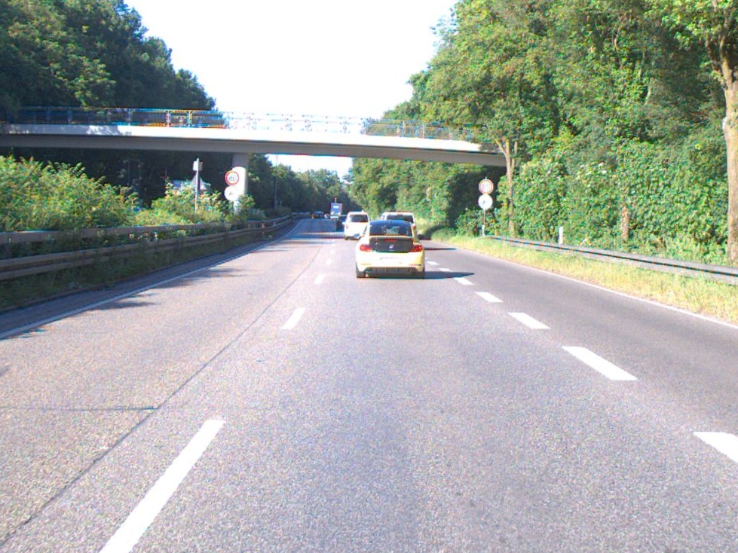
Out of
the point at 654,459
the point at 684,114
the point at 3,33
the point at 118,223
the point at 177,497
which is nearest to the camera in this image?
the point at 177,497

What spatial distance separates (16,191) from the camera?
2561 cm

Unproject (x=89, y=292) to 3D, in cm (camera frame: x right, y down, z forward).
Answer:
(-567, 31, 2509)

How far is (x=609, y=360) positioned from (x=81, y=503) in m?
8.34

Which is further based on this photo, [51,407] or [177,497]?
[51,407]

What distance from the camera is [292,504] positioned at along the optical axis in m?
6.75

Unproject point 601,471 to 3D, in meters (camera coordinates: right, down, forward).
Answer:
(1.47, 1.17, 7.69)

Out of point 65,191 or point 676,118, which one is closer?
point 65,191

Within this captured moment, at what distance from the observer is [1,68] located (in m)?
70.4

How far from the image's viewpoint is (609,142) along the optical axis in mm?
45073

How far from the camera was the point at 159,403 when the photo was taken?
10471mm

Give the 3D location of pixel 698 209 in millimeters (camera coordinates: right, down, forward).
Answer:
(8636, -1666, 31481)

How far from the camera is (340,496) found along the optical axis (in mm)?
7039

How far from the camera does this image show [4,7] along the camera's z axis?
239ft

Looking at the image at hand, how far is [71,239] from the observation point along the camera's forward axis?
24771 mm

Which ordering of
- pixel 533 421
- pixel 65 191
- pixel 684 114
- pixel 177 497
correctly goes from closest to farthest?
pixel 177 497
pixel 533 421
pixel 65 191
pixel 684 114

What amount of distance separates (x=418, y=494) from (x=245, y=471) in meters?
1.22

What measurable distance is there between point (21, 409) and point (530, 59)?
51.2 meters

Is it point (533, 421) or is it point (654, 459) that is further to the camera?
point (533, 421)

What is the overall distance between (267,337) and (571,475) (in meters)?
9.09

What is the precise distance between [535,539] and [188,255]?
3556cm

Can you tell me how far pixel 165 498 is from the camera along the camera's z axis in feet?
22.7

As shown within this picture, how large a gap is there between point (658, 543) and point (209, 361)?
8.27m
